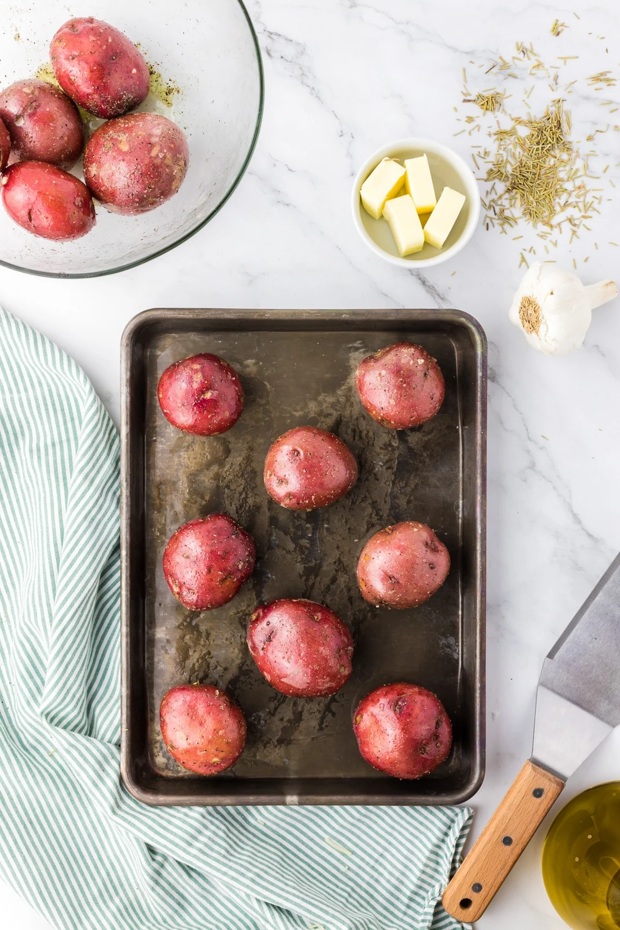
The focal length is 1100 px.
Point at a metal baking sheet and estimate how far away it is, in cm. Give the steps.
Location: (300, 548)
Edges: (300, 801), (304, 313)
Size in pixels = √((304 - 300)² + (801 - 313)²) = 488 px
True size ≈ 33.0 cm
Distance from the camera = focal length × true size / size in pixels = 1100 × 33.0 / 488 = 74.4 cm
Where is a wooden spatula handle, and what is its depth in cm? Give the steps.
Location: (501, 843)
Edges: (454, 916), (545, 771)
Size in pixels = √((545 - 454)² + (916 - 771)²) = 171 px
True size ≈ 11.2 cm
Distance from the camera = focal length × true size / size in pixels = 1100 × 11.2 / 171 = 72.0 cm
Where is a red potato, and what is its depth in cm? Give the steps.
Location: (136, 163)
Edges: (90, 189), (182, 134)
Size in pixels = √((182 - 90)² + (189 - 134)²) = 107 px
True size ≈ 6.7 cm
Distance from the camera = focal length × true size / size in pixels = 1100 × 6.7 / 107 = 68.9 cm
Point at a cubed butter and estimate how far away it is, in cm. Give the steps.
Location: (404, 224)
Edges: (396, 197), (413, 252)
Size in pixels = √((413 - 396)² + (252 - 197)²) = 58 px
True size ≈ 3.9 cm
Distance from the camera = focal length × true size / size in pixels = 1100 × 3.9 / 58 = 74.0 cm
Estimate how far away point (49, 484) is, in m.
0.769
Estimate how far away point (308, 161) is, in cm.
77.0
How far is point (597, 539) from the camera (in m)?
0.776
